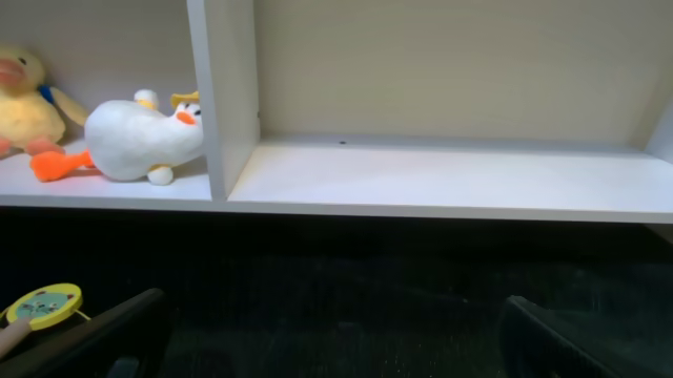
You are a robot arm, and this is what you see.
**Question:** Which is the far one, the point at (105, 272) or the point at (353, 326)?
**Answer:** The more distant is the point at (105, 272).

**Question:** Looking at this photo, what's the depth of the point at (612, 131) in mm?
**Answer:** Estimated at 498 mm.

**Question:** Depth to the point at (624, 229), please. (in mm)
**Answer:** Somewhere near 438 mm.

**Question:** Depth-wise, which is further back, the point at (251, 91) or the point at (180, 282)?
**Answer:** I'd go with the point at (251, 91).

